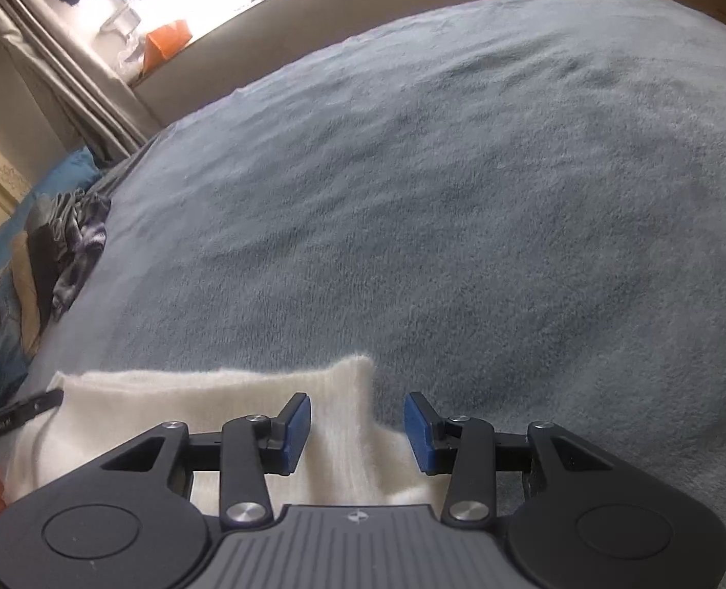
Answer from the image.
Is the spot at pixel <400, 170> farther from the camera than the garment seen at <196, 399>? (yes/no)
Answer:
Yes
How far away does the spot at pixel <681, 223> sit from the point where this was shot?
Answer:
0.157 m
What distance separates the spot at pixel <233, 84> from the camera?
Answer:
1.311 m
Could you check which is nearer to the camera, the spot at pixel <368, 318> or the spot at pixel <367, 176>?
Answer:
The spot at pixel <368, 318>
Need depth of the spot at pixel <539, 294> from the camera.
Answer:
0.175 m
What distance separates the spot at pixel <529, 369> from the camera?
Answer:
0.156 m
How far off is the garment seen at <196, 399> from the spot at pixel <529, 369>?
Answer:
0.160 m
